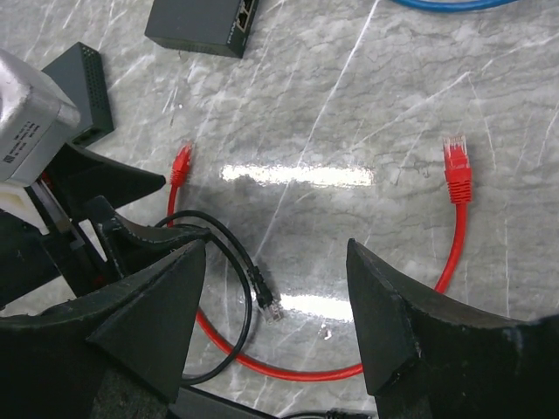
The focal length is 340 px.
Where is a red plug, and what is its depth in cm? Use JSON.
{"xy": [457, 161], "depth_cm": 21.0}
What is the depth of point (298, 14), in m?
0.286
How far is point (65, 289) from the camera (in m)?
0.380
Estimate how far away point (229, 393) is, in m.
0.284
